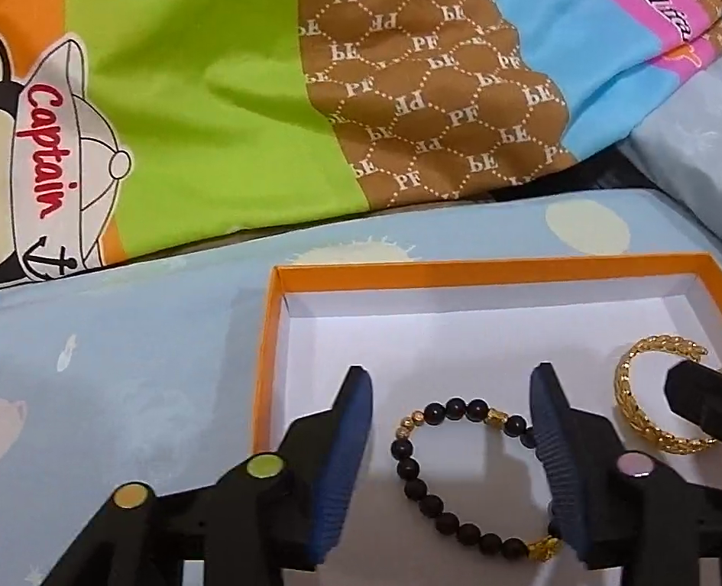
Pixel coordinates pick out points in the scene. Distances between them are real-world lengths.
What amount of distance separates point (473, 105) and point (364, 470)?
203 millimetres

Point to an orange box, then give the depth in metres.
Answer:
[487, 273], 0.187 metres

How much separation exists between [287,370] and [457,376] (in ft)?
0.219

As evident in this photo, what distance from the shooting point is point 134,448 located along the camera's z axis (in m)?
0.162

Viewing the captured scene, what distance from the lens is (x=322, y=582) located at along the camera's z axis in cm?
13.3

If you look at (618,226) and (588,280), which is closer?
(588,280)

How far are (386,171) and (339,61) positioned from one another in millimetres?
76

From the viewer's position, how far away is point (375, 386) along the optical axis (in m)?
0.180

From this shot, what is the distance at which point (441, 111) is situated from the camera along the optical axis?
255 mm

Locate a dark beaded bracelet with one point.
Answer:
[406,467]

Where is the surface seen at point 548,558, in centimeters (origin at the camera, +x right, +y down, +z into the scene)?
(5.8, 9.1, 13.1)

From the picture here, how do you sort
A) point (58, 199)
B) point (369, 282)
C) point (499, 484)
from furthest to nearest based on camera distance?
point (58, 199) → point (369, 282) → point (499, 484)

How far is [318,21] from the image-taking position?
0.253 m

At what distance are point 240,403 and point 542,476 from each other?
11.6 centimetres

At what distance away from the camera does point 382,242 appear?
9.37 inches

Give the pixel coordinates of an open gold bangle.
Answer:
(626, 394)

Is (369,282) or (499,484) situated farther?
(369,282)

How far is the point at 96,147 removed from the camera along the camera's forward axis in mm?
249

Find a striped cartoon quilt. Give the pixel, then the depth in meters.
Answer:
(181, 24), 0.230 meters

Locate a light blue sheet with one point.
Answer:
(28,407)

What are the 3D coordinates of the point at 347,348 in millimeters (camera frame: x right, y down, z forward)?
(-6, 22, 191)

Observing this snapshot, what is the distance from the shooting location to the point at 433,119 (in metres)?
0.260
